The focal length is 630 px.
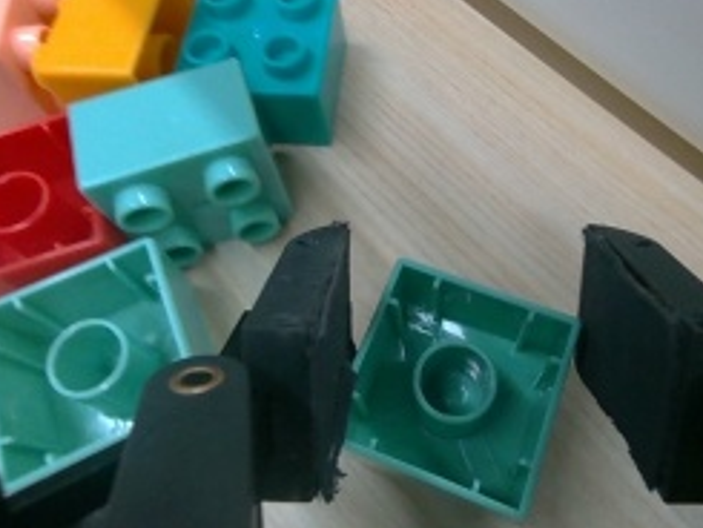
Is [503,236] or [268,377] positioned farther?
[503,236]

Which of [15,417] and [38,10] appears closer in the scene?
[15,417]

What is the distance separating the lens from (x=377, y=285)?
127mm

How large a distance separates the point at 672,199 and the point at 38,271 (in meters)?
0.12

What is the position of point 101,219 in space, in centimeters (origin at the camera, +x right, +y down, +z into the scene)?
(-4.3, -0.8, 11.4)

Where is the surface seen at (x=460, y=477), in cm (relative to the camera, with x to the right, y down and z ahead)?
(1.9, 3.7, 11.0)

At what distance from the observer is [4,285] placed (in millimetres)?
114

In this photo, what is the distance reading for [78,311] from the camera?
0.12m

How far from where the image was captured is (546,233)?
0.417 ft

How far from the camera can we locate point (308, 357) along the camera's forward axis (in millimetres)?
71

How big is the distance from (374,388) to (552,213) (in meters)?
0.06

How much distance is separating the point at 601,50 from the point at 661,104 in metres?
0.02

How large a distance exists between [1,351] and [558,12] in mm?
122

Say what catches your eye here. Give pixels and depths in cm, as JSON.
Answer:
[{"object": "upturned green brick", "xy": [457, 385], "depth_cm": 10.0}]

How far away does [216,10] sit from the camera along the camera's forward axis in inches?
5.24

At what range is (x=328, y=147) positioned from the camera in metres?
0.14

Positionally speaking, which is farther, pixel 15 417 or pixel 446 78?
pixel 446 78

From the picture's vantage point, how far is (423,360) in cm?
9.0
